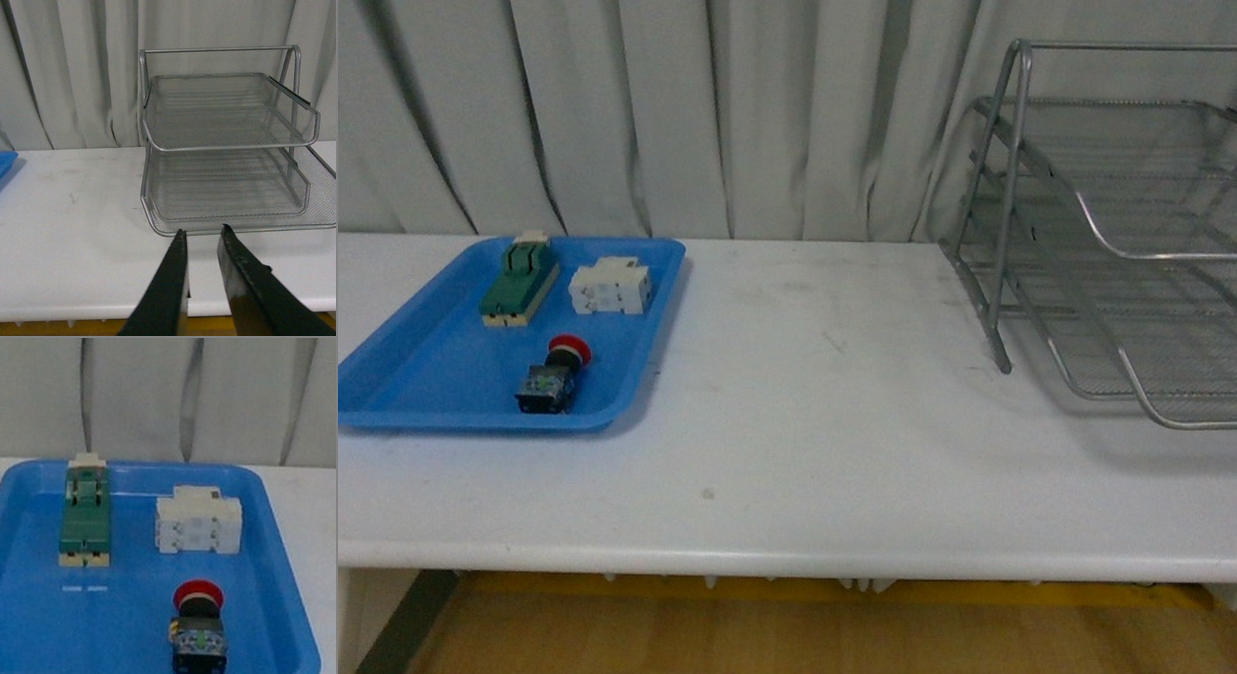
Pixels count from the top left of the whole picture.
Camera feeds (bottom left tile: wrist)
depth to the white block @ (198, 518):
0.574 m
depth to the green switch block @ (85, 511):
0.582 m
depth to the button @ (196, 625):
0.454 m
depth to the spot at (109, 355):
0.669 m
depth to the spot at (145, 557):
0.580 m
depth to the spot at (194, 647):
0.438 m
